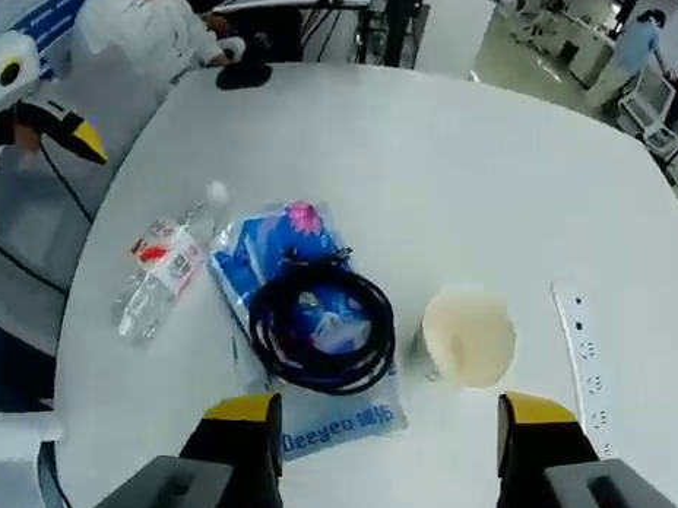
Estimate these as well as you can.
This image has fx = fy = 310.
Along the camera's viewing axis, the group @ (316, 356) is 0.204 meters out.
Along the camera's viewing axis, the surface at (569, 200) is 0.361 meters out.
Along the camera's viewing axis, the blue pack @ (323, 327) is 0.219 meters out.
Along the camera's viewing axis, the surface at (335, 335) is 0.220 meters out.
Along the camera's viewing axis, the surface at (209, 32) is 0.747 meters out.
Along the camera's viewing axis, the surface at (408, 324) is 0.266 meters out.
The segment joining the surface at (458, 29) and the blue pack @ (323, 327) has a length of 1.987 meters.
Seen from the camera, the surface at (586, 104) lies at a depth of 2.256 meters.
